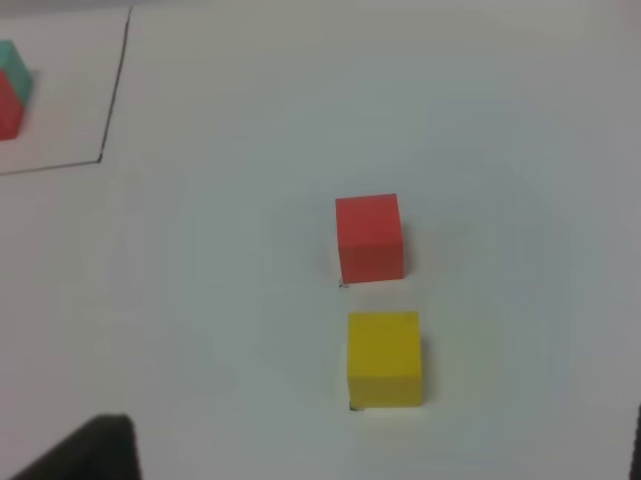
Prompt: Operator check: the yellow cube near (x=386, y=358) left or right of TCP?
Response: right

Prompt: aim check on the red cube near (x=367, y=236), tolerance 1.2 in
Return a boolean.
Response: false

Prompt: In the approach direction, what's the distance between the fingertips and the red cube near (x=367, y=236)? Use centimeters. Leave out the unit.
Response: 28.4

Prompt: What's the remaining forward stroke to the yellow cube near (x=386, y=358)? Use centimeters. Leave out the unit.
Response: 21.2

